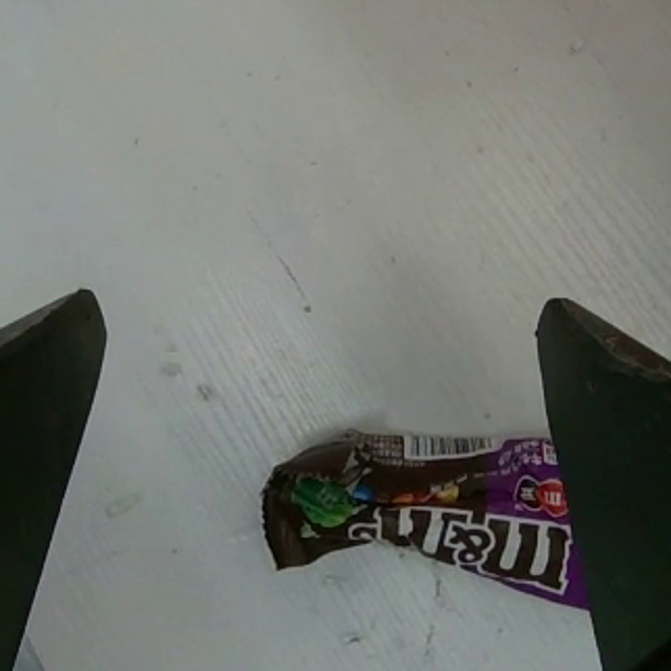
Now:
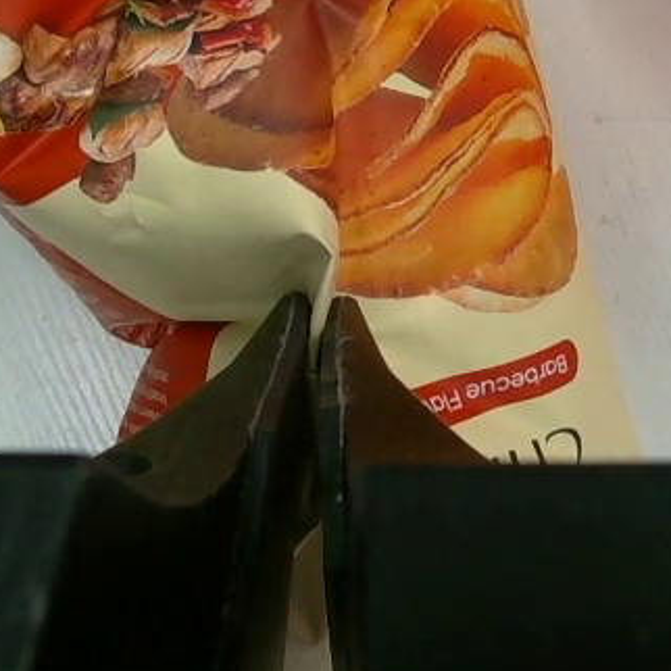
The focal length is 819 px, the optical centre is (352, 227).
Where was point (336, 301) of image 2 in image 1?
moved
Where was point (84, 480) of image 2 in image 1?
on the gripper
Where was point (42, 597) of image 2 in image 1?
on the gripper
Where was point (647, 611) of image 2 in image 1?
on the gripper
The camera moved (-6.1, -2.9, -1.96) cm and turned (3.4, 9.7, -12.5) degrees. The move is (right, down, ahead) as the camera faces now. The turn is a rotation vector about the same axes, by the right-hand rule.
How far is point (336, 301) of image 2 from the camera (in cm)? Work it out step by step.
Match in image 1: it moved, so can't triangulate
Depth by eye ≈ 13.9 cm
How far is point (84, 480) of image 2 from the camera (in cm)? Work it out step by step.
Match in image 1: it moves with the camera, so can't triangulate
Depth by eye ≈ 3.4 cm
